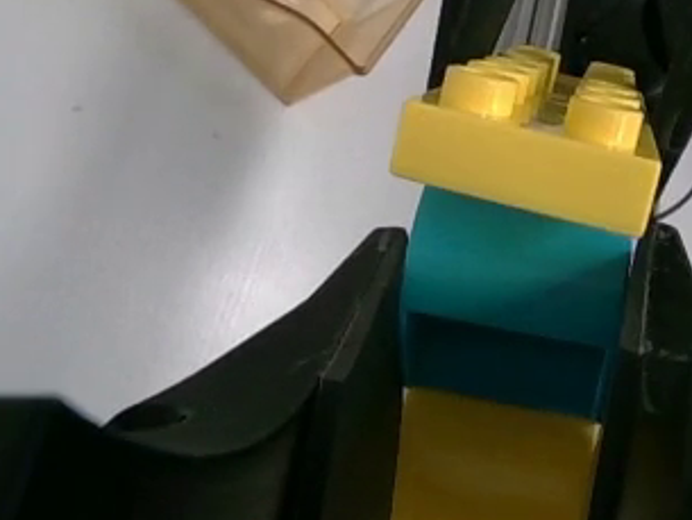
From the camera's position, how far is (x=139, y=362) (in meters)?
0.39

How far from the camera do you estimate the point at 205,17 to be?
0.43m

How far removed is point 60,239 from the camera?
0.38 m

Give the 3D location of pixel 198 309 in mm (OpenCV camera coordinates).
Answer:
(-62, 21, 408)

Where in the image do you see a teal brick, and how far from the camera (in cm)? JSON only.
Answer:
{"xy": [520, 298], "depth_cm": 12.2}

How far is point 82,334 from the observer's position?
379 mm

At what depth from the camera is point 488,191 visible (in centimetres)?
10.7

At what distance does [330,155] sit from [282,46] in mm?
63

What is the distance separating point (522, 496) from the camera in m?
0.13

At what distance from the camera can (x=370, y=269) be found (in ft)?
0.40

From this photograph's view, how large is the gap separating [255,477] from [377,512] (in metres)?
0.06

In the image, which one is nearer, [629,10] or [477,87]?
[477,87]

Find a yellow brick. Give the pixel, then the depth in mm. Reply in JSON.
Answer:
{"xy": [525, 135], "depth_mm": 105}

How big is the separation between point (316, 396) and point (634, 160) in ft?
0.16

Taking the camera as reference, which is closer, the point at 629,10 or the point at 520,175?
the point at 520,175

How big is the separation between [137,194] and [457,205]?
0.30 metres

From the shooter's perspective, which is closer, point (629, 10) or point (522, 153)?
point (522, 153)

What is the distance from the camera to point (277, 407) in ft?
0.27

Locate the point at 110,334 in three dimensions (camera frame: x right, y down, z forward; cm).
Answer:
(-9.3, 2.9, 38.5)
